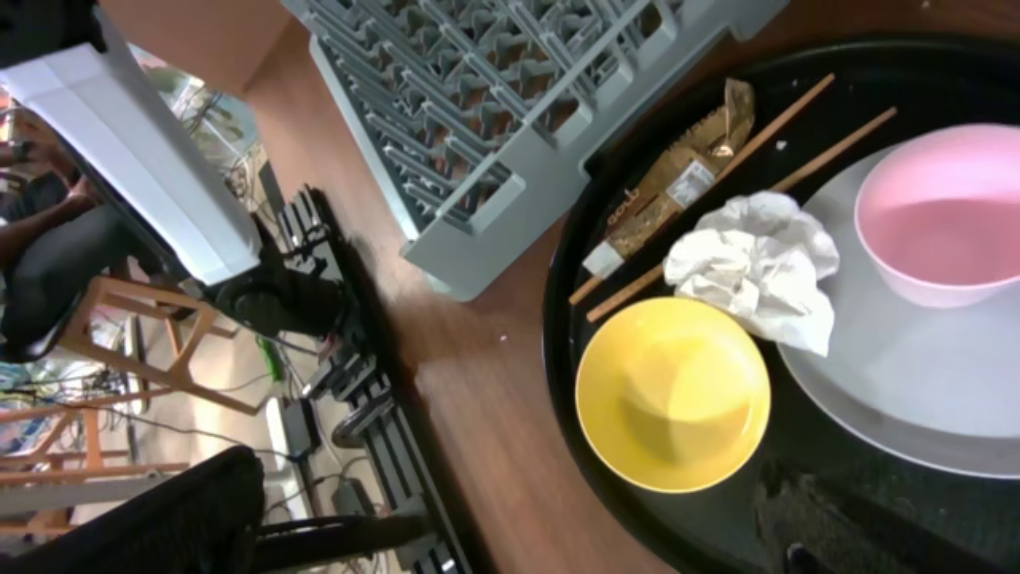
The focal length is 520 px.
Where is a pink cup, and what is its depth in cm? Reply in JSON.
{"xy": [965, 217], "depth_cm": 28.0}
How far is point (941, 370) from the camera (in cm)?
28.2
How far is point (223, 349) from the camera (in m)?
2.175
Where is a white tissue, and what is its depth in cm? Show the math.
Pixel: (749, 263)
Edges: (739, 321), (796, 207)
Apparent size = √((796 − 739)² + (321 − 207)²) = 127 px
True size ≈ 7.7 cm
Distance = focal length × true size / apparent size = 520 × 7.7 / 127 = 31.5 cm
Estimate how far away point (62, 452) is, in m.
2.155
